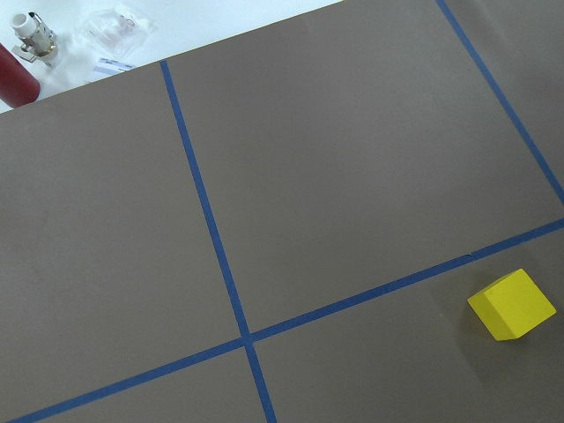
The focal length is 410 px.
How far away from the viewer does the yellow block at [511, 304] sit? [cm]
Roughly 39.8 cm.
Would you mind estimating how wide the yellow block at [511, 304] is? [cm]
About 6.6 cm.
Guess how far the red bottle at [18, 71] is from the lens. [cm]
The red bottle at [18, 71] sits about 60.9 cm away.
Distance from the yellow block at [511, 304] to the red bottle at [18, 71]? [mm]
Roughly 720 mm in a straight line.
